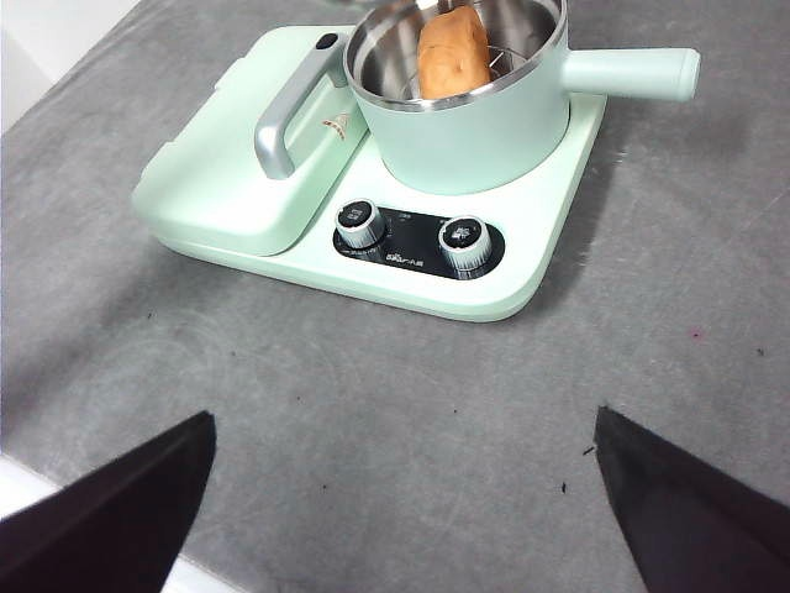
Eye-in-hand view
How far must the arm move sideways so the gripper is aligned with the potato? (in m)
Right by 0.033 m.
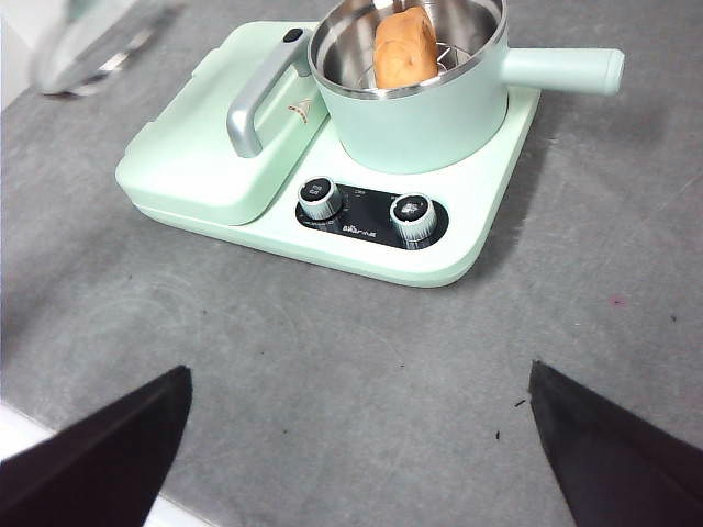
How far must the arm move sideways so the gripper is aligned with the orange-brown potato at column 403, row 46? (in m)
Right by 0.033 m.
